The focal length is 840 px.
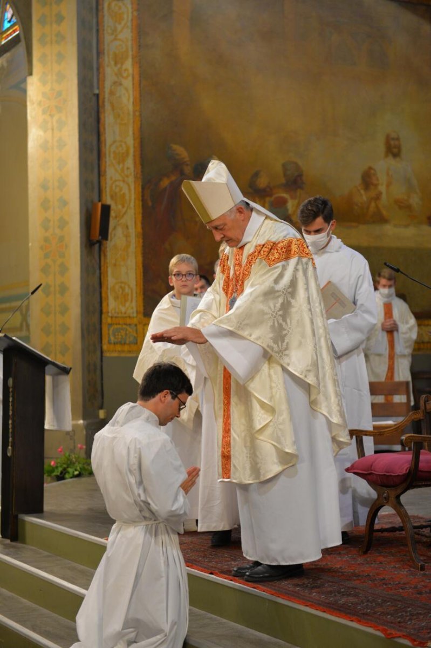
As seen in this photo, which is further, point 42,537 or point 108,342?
point 108,342

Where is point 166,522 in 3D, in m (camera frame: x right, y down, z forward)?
(-0.18, 0.75, 3.22)

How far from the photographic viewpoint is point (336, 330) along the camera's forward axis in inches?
177

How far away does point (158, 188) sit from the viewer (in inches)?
373

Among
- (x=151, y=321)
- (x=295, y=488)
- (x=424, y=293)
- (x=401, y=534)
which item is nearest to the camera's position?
(x=295, y=488)

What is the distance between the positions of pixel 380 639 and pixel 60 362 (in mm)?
6778

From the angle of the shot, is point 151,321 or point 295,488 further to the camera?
point 151,321

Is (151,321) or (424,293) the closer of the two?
(151,321)

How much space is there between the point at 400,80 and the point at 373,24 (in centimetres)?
80

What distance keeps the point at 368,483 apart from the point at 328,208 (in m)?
1.47

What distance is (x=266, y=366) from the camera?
3.68 meters

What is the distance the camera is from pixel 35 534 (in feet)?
17.9

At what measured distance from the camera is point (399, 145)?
36.0 ft

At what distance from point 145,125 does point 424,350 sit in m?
4.59

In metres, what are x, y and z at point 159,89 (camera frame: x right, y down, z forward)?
(-0.63, -2.64, 9.54)

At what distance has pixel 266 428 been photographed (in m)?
3.60

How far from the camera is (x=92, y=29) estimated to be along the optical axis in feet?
30.3

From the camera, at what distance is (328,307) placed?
4.59m

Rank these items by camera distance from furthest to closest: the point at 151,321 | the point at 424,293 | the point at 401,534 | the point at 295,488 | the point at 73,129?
the point at 424,293, the point at 73,129, the point at 151,321, the point at 401,534, the point at 295,488

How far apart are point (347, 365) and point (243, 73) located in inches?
247

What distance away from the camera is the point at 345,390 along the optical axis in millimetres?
4629

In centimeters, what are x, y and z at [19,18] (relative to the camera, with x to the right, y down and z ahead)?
(-226, -353, 977)

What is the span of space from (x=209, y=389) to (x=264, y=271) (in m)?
0.77
